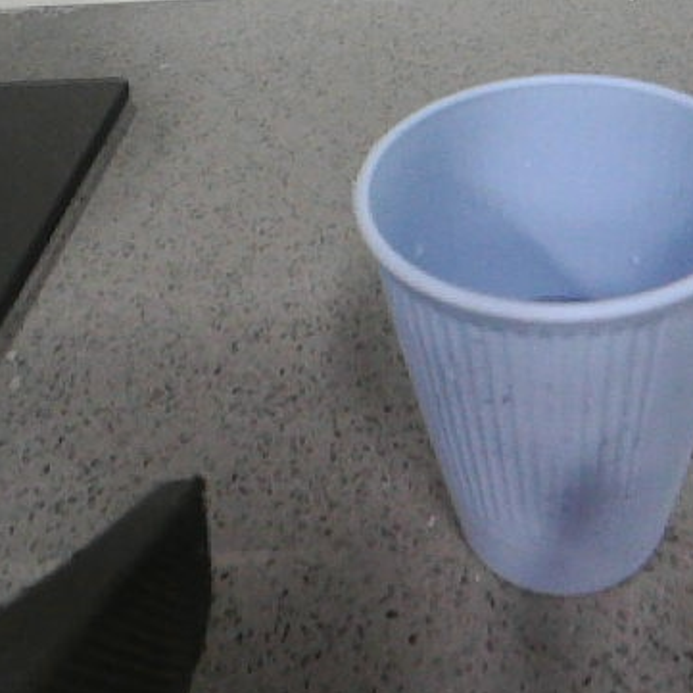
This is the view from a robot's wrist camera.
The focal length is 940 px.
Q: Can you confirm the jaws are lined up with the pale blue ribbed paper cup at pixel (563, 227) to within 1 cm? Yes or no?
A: No.
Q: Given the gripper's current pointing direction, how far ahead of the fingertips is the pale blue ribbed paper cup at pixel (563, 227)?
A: 12.7 cm.
